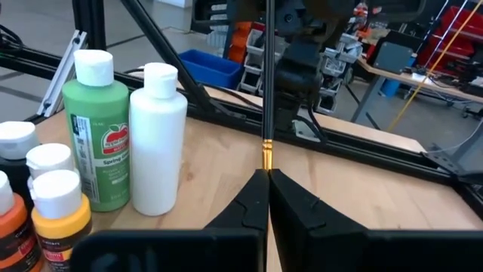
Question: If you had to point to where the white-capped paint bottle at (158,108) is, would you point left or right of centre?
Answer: left

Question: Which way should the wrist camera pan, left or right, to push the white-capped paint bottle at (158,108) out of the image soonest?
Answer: right

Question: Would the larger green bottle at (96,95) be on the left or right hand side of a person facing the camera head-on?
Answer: right

